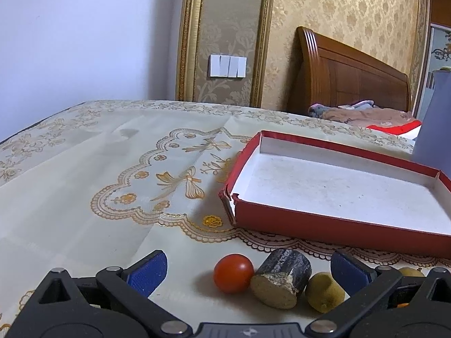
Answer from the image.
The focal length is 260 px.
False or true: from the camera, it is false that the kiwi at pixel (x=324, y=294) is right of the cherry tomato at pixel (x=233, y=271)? false
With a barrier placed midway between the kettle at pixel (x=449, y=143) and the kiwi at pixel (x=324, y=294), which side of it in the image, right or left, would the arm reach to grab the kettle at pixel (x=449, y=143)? right
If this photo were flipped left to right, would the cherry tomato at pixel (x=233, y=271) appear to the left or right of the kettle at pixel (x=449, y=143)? right
